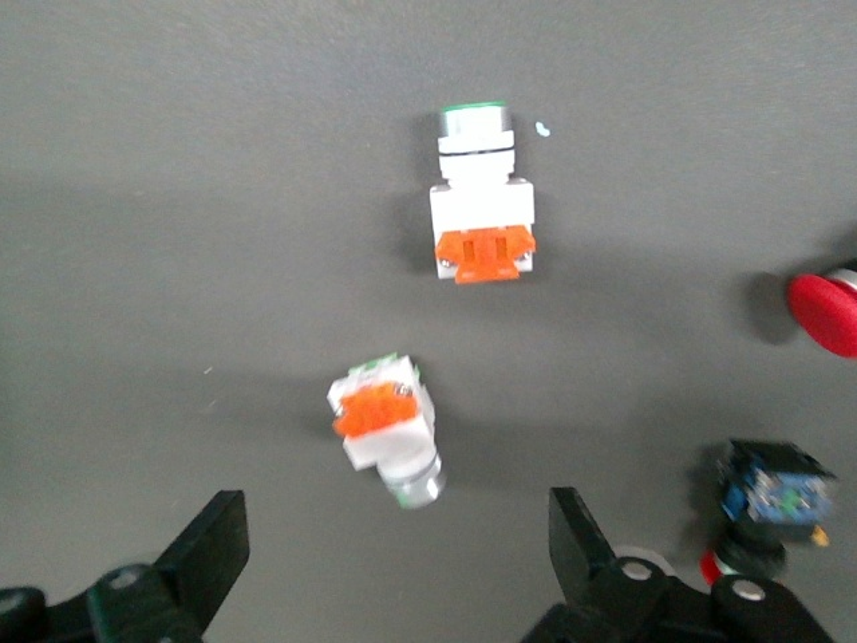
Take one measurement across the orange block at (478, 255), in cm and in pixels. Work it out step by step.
Physical span ≈ 3.6 cm
Opposite edges: (438, 259), (534, 250)
Span in pixels = √((534 - 438)² + (259 - 250)²) = 96 px
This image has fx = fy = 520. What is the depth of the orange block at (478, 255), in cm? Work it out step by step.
Distance = focal length · physical span / span in pixels = 520 · 3.6 / 96 = 19.5 cm
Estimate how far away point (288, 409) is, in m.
0.25
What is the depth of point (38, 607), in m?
0.10
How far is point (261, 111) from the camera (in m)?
0.21
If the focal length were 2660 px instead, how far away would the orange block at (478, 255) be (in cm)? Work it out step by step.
Distance = focal length · physical span / span in pixels = 2660 · 3.6 / 96 = 99.8 cm
